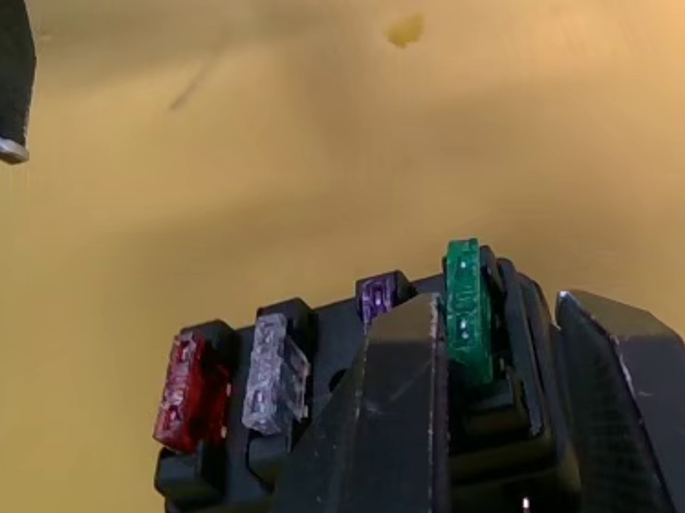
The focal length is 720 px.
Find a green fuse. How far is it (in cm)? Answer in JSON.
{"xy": [469, 316], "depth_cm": 10.5}
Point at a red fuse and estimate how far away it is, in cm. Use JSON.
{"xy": [196, 385], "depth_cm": 11.5}
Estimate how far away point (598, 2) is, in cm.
19.8
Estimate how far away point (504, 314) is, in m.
0.116
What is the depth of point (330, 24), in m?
0.203
